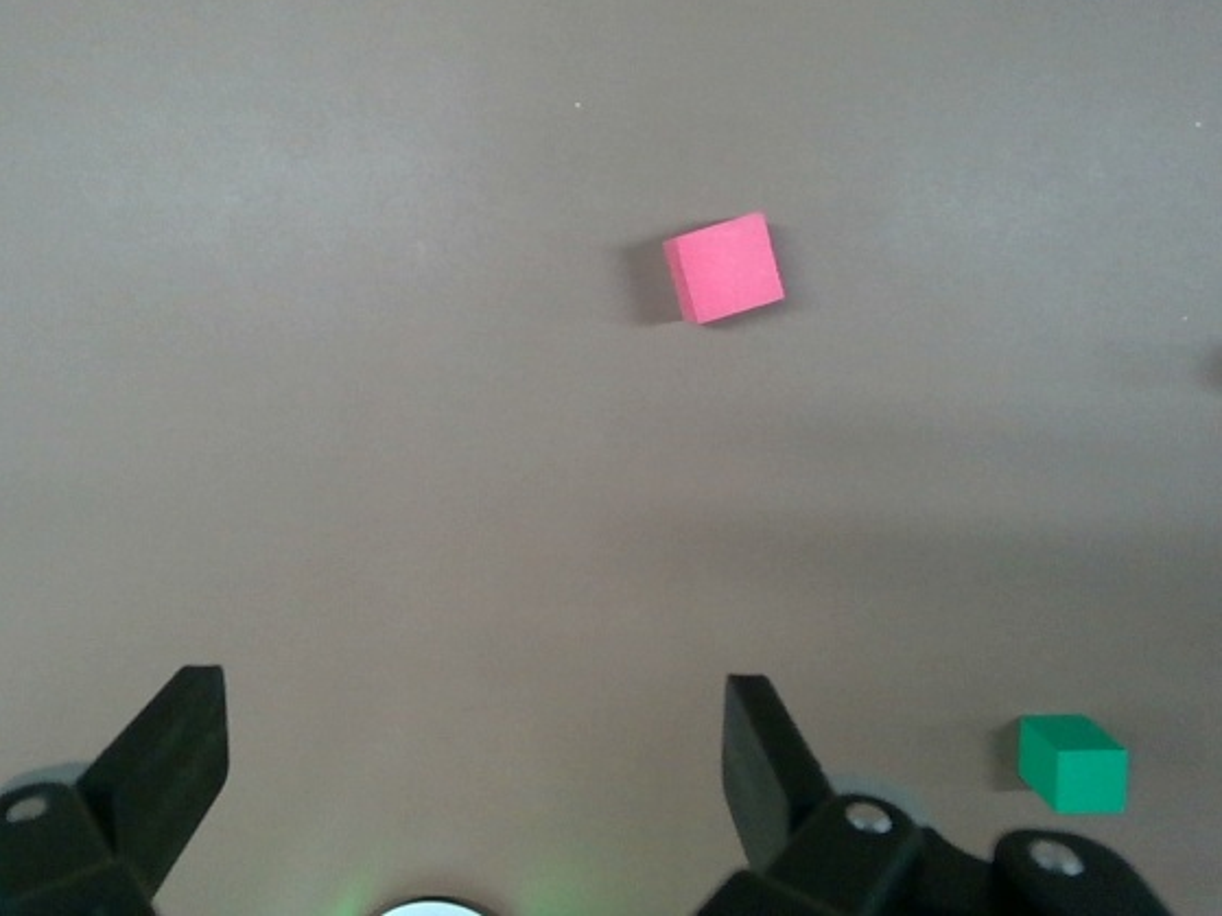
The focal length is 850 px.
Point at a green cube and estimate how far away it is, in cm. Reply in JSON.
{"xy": [1070, 764], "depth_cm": 60.6}
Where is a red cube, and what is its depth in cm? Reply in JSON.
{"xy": [724, 269], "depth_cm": 55.5}
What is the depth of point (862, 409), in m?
0.62
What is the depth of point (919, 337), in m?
0.61
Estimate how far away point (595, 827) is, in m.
0.68
